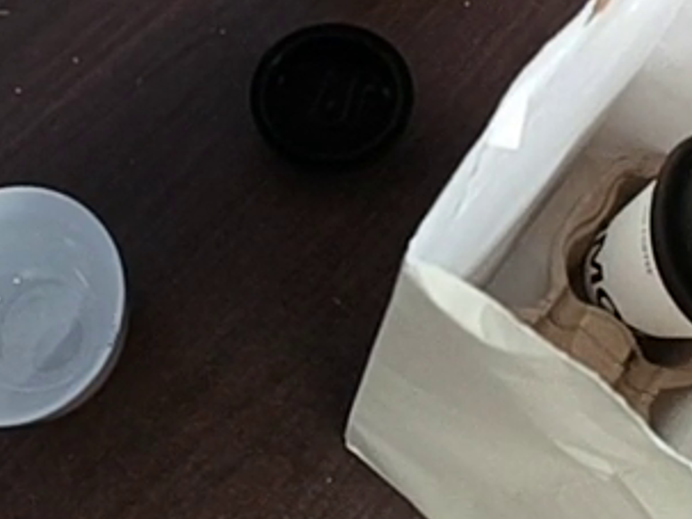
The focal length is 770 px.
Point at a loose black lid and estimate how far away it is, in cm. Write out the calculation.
Pixel: (332, 94)
Edges: (250, 98), (414, 98)
Size in the image = 414 - 250 = 164 px
Real size ≈ 9.1 cm
Depth = focal length * real size / size in the image = 770 * 9.1 / 164 = 42.7 cm
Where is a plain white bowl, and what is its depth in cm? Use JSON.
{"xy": [7, 305], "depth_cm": 38.1}
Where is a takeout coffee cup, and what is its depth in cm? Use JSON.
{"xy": [633, 270], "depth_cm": 29.3}
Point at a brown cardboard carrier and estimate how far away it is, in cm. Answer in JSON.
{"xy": [583, 321], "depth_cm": 33.2}
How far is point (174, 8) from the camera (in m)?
0.48
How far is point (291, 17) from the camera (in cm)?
46.9
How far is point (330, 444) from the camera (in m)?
0.36
